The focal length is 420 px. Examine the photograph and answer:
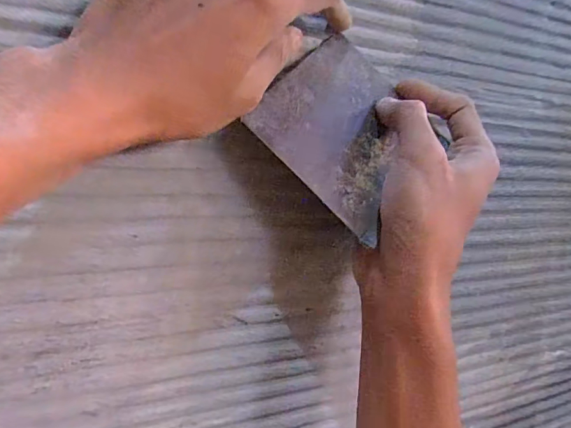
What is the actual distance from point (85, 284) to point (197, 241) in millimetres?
63

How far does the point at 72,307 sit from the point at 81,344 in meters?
0.02

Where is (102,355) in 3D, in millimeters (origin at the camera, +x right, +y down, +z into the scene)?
(-101, 79, 233)

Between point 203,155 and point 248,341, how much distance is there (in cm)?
12.0

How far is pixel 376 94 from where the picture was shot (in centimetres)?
26.6

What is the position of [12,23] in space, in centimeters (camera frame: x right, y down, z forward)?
(-12.9, -9.0, 19.8)

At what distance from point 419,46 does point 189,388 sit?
0.915ft

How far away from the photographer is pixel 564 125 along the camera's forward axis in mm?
377

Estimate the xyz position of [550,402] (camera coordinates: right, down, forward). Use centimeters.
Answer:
(25.9, 18.5, 41.0)

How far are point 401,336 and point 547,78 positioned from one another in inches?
11.13

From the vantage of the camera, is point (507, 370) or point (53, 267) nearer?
point (53, 267)

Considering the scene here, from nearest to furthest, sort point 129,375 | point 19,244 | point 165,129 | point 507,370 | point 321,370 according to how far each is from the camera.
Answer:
point 165,129
point 19,244
point 129,375
point 321,370
point 507,370

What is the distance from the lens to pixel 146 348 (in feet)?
0.80

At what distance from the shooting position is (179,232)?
243mm

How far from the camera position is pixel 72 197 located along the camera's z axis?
8.52 inches

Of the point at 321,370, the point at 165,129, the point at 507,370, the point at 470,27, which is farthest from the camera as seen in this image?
the point at 507,370

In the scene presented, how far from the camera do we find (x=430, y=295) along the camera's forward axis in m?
0.21

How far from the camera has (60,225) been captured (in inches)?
8.51

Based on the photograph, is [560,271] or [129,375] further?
[560,271]

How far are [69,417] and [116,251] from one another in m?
0.09

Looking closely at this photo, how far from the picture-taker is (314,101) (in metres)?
0.25

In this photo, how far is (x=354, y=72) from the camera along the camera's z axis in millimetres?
265

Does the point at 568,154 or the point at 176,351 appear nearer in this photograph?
the point at 176,351
